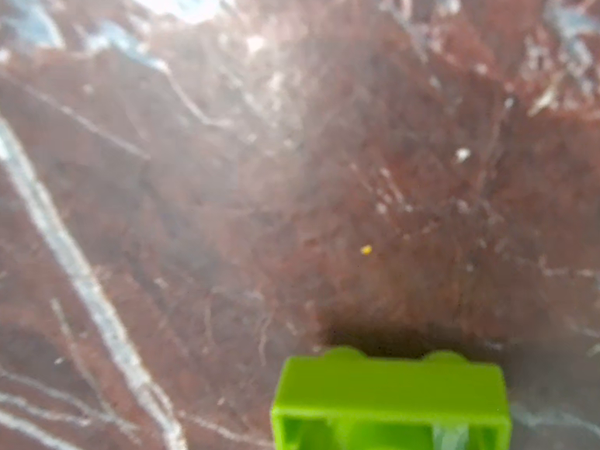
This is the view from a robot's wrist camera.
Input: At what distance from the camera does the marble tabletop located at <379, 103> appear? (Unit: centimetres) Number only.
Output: 6.4
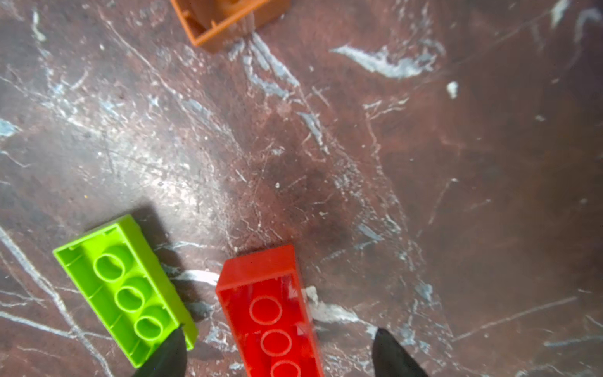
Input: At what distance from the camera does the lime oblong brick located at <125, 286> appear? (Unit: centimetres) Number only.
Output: 10.7
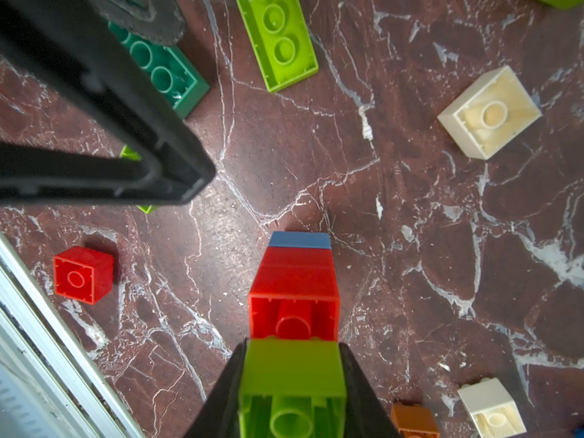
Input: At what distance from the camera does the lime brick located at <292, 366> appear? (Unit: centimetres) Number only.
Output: 7.7
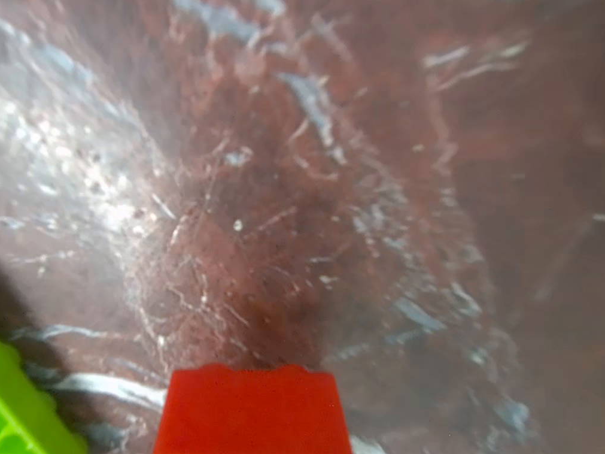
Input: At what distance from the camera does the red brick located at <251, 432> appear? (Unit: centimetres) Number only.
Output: 6.5
